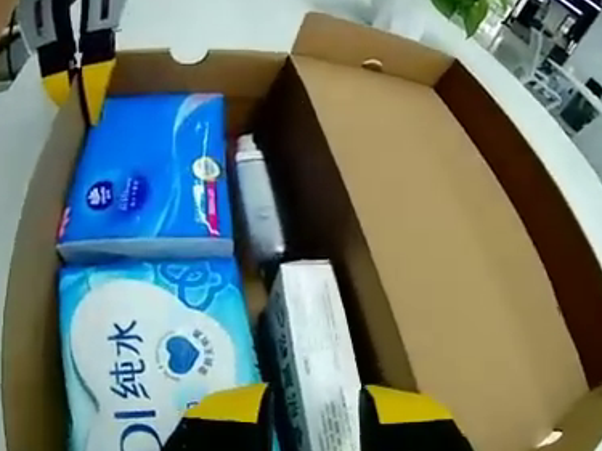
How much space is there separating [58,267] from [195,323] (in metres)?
0.08

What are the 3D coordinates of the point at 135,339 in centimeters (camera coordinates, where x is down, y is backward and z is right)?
(4.7, -12.4, -6.9)

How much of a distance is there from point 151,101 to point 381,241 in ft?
0.61

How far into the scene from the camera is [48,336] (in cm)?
11.9

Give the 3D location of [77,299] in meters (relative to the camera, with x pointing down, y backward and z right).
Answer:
(0.034, -0.131, -0.105)

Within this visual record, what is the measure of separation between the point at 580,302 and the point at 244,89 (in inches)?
11.47

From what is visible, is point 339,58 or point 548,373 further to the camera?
point 339,58

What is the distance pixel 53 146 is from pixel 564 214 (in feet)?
1.06

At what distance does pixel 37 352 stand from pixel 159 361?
0.190 feet

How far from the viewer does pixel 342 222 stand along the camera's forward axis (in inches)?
6.58

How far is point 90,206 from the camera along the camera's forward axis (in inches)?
6.13

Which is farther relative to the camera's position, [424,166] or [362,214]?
[424,166]

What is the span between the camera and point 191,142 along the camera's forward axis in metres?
0.20

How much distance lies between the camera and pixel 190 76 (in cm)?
22.4

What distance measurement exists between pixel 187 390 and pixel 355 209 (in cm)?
11.0

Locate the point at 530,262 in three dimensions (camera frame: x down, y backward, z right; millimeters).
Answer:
(24, -188, 154)

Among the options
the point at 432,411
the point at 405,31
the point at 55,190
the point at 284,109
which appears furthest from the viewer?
the point at 405,31

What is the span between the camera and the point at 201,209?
0.568 ft

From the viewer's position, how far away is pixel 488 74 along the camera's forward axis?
727mm

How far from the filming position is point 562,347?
0.510 feet

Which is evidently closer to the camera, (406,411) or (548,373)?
(406,411)

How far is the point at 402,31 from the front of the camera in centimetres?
61.5

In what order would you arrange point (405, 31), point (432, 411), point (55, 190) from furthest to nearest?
1. point (405, 31)
2. point (55, 190)
3. point (432, 411)
